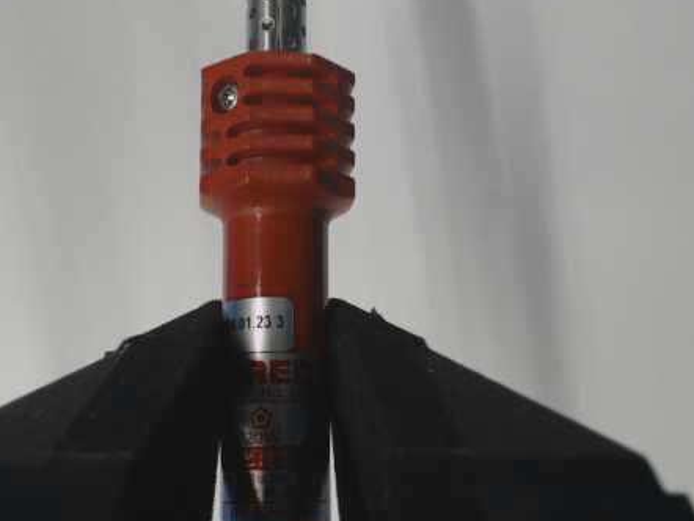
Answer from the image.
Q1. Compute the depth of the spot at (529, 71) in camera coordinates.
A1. About 22.6 cm

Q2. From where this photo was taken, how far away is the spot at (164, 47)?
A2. About 22.1 cm

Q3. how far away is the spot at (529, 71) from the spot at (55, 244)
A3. About 11.1 cm

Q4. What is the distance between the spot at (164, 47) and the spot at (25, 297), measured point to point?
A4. About 6.3 cm

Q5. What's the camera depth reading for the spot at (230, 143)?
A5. About 15.2 cm

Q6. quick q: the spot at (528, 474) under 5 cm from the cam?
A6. Nope

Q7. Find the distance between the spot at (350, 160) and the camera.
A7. About 15.7 cm

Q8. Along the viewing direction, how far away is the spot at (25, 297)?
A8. About 22.5 cm

